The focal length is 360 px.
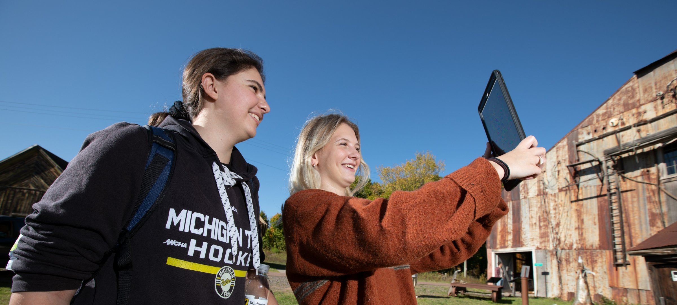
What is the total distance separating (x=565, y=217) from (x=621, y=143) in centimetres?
412

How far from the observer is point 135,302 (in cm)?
133

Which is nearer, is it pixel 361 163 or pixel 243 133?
pixel 243 133

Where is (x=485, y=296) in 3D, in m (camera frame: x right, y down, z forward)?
(7.09, 6.96, 17.11)

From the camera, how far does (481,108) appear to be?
5.96 ft

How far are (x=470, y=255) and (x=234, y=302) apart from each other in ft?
4.58

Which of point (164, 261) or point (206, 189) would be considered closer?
point (164, 261)

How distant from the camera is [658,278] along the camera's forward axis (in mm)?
6902

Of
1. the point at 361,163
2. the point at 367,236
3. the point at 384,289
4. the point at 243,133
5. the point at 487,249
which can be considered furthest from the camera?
the point at 487,249

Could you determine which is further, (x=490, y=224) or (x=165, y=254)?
(x=490, y=224)

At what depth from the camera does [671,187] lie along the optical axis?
43.9 ft

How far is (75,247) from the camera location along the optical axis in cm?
118

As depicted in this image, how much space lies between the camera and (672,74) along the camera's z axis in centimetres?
1406

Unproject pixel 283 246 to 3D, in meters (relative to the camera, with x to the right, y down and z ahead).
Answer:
(-7.04, 11.89, 45.09)

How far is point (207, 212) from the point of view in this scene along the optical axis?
166cm

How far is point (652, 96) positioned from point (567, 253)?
25.0ft

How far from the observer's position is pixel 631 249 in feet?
24.8

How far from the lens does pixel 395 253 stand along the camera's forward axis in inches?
51.7

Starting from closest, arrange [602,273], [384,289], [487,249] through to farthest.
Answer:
[384,289] → [602,273] → [487,249]

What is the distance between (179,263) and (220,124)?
0.84m

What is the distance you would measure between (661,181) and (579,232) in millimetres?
3914

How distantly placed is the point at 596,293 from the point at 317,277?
59.0 feet

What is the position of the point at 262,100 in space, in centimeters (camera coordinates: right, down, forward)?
(-47, -32, 221)
